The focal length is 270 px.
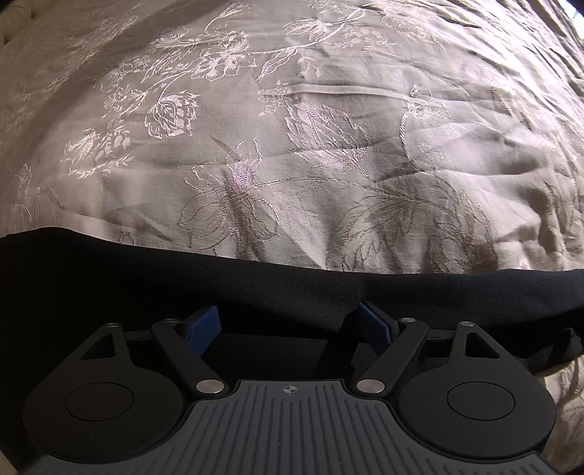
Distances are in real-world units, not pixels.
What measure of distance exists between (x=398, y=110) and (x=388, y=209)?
80 mm

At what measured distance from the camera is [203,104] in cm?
18.6

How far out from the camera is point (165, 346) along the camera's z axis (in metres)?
0.08

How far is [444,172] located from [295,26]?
0.21 m

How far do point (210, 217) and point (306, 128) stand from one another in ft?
0.28

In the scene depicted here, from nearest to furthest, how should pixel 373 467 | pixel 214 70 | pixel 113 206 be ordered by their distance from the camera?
pixel 373 467 < pixel 113 206 < pixel 214 70

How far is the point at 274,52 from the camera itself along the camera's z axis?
7.81 inches

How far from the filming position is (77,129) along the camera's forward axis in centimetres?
20.2

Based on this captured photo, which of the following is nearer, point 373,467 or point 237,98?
point 373,467

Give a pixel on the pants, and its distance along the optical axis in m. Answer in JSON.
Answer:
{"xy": [292, 289], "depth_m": 0.133}

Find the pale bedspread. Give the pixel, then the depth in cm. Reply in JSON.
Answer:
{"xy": [292, 146], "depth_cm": 16.6}

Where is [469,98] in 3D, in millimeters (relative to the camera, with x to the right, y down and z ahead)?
(156, -125, 171)

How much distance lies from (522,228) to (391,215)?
11.0 cm

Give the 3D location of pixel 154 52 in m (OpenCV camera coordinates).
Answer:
(-0.158, -0.221, 0.229)

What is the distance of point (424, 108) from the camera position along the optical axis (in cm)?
16.9

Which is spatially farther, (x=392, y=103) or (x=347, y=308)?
(x=392, y=103)

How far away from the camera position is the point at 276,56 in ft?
0.64

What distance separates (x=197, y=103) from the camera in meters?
0.19

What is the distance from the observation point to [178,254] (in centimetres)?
13.9
